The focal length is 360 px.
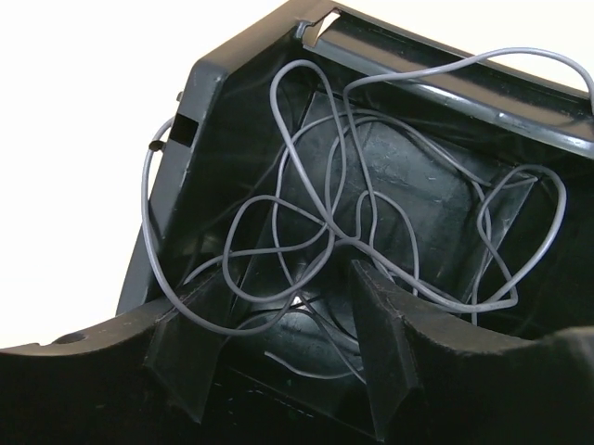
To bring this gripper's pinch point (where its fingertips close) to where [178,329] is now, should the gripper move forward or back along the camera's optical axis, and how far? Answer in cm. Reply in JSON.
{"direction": "back", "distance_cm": 5.5}

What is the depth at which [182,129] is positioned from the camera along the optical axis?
0.292 ft

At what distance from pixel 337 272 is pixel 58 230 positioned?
0.578 ft

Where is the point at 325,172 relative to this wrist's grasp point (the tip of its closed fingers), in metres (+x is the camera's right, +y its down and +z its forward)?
(0.018, -0.042, 0.024)

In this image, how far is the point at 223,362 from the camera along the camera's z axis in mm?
203

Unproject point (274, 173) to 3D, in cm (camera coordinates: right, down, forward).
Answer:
(-1.2, -2.6, 17.2)

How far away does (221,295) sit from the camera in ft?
0.47

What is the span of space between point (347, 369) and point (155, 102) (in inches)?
6.84

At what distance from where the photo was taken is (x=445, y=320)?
0.273ft

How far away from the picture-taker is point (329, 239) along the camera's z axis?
0.577 ft

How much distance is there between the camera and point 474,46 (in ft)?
0.48

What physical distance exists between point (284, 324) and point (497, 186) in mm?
125

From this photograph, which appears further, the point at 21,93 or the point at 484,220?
the point at 21,93

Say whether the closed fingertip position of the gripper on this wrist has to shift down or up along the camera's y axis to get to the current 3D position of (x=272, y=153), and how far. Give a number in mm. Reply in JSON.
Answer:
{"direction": "up", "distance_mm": 48}

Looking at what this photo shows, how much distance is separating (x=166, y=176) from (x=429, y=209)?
120mm

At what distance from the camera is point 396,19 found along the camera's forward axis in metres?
0.15

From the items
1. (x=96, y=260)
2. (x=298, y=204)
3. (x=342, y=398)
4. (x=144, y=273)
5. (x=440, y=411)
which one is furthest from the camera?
(x=96, y=260)

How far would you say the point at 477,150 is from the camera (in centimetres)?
15.2

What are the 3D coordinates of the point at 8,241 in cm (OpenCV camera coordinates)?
(-19.3, 0.9, 23.8)

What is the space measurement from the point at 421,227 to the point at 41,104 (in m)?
0.22

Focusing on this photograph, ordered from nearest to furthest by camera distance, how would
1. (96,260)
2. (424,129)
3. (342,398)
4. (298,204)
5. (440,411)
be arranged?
(440,411), (424,129), (298,204), (342,398), (96,260)

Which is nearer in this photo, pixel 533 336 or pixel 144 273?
pixel 144 273

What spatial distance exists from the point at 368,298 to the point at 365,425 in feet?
0.43

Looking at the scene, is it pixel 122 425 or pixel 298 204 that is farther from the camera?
pixel 298 204

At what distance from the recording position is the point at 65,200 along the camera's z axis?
216 mm

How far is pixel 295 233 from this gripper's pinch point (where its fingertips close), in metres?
0.04

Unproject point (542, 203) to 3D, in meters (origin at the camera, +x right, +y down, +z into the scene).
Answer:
(0.105, -0.011, 0.156)
